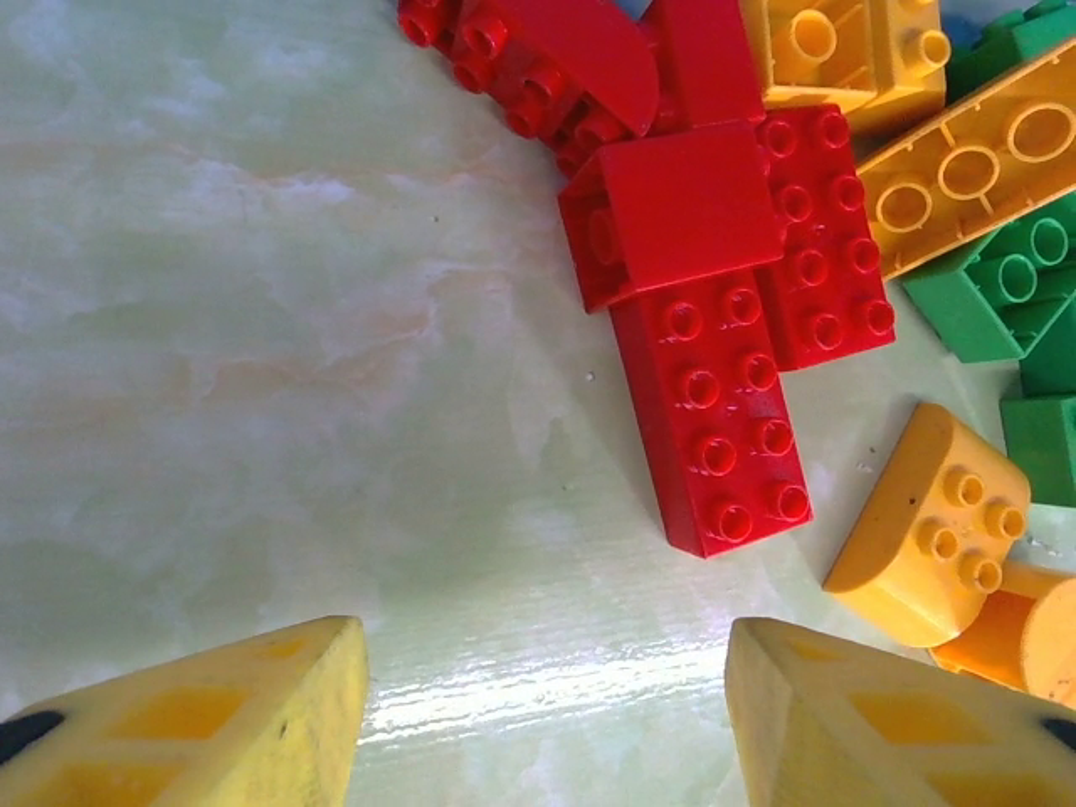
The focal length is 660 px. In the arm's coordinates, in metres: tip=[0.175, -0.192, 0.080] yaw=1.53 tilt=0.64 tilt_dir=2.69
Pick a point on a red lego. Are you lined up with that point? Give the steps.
Red lego: pixel (675, 209)
Going straight down, the gripper lands at: (467, 545)
Error right in the picture ≈ 0.038 m
Error up in the picture ≈ 0.076 m
Picture right, in the arm's axes = (cos(yaw), sin(yaw)) = (cos(1.53), sin(1.53)) = (0.041, 0.999)
Picture up, in the arm's axes = (-sin(yaw), cos(yaw)) = (-0.999, 0.041)
Move = error right × picture right + error up × picture up = 0.038 × (0.041, 0.999) + 0.076 × (-0.999, 0.041) = (-0.074, 0.041) m
Target = tip + move = (0.175, -0.192) + (-0.074, 0.041) = (0.101, -0.151) m
Distance to move = √((-0.074)² + 0.041²) = 0.085 m
Lined up (within 0.02 m)? 0.085 ≥ 0.02, so no
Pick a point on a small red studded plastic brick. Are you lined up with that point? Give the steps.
Small red studded plastic brick: pixel (718, 444)
Going straight down, the gripper lands at: (467, 545)
Error right in the picture ≈ 0.055 m
Error up in the picture ≈ 0.025 m
Picture right, in the arm's axes = (cos(yaw), sin(yaw)) = (cos(1.53), sin(1.53)) = (0.041, 0.999)
Picture up, in the arm's axes = (-sin(yaw), cos(yaw)) = (-0.999, 0.041)
Move = error right × picture right + error up × picture up = 0.055 × (0.041, 0.999) + 0.025 × (-0.999, 0.041) = (-0.023, 0.056) m
Target = tip + move = (0.175, -0.192) + (-0.023, 0.056) = (0.152, -0.136) m
Distance to move = √((-0.023)² + 0.056²) = 0.061 m
Lined up (within 0.02 m)? 0.061 ≥ 0.02, so no
